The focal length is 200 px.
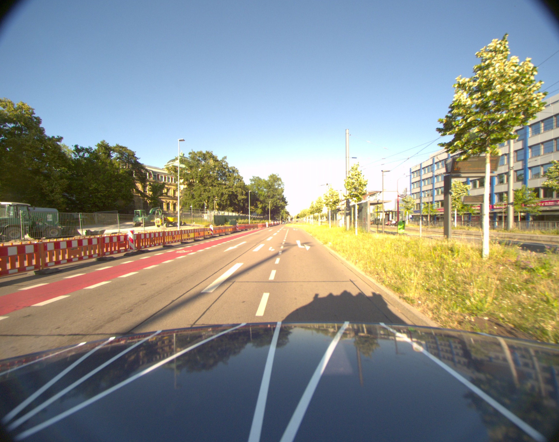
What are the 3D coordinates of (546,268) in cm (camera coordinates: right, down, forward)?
(509, 90, 379)

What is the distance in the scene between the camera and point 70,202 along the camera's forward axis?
104ft

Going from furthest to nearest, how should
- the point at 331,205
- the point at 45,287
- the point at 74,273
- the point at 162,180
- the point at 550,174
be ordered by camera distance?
the point at 162,180, the point at 331,205, the point at 550,174, the point at 74,273, the point at 45,287

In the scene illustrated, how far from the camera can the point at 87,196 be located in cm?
3173

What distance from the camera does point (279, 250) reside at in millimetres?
11254

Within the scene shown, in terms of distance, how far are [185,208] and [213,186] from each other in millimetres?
14590

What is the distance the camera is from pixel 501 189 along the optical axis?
35532 millimetres

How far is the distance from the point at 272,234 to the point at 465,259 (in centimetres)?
1868

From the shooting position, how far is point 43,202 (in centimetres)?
2811

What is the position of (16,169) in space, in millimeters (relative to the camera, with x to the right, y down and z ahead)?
(-35155, -6816, 26748)

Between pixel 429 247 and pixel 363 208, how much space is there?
31.5 feet

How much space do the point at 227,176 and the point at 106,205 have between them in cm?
3448

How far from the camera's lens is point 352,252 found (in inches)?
347

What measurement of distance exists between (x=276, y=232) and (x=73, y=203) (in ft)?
109

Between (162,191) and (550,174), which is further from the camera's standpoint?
(162,191)

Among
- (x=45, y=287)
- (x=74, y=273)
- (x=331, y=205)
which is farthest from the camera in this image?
(x=331, y=205)

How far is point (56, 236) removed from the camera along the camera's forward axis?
15.7 metres

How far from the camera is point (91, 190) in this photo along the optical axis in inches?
1255

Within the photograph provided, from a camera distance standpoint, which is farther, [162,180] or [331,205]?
[162,180]

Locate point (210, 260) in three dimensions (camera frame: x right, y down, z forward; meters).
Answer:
(-3.05, 1.75, 8.81)

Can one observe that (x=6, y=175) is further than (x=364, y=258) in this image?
Yes

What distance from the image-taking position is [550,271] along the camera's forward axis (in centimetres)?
376

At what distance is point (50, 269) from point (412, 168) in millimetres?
76012
